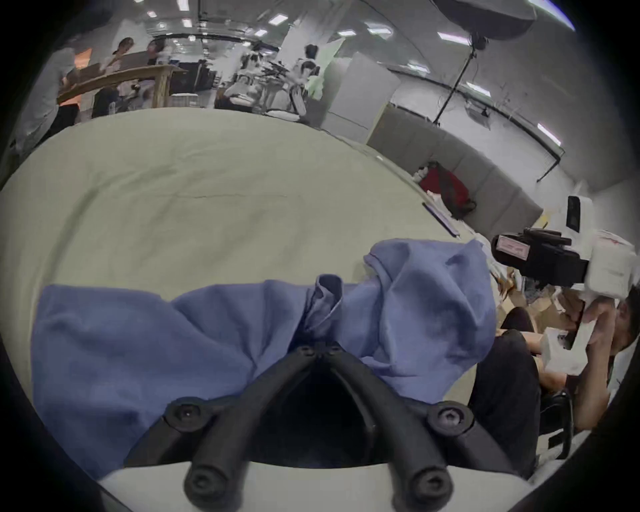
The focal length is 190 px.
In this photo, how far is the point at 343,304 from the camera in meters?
0.12

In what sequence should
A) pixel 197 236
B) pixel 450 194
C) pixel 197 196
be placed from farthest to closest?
pixel 450 194 > pixel 197 196 > pixel 197 236

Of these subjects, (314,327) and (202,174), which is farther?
(202,174)

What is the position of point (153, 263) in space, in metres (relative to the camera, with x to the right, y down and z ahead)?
(-0.126, 0.005, 0.107)

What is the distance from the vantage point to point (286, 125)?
2.215ft

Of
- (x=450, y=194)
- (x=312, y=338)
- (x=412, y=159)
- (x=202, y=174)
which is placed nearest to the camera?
(x=312, y=338)

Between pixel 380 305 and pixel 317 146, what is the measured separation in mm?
567

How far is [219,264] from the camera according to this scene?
0.13 metres

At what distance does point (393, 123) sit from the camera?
95.4cm

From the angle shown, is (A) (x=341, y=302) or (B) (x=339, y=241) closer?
(A) (x=341, y=302)

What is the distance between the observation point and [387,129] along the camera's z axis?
3.278ft

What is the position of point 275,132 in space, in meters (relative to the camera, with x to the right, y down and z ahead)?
(-0.144, -0.397, 0.512)

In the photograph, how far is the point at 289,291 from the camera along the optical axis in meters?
0.12

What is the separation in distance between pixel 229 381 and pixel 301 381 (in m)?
0.04

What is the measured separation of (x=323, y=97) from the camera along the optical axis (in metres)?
2.54

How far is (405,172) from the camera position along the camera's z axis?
94.8 centimetres

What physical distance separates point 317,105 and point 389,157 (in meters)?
2.70

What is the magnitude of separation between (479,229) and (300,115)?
2855 millimetres

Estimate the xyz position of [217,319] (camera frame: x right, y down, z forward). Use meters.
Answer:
(-0.062, 0.038, 0.100)

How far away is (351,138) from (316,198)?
3.44m

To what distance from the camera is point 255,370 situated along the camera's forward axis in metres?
0.09

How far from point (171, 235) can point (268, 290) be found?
10.2cm

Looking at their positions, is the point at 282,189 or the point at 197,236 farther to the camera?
the point at 282,189
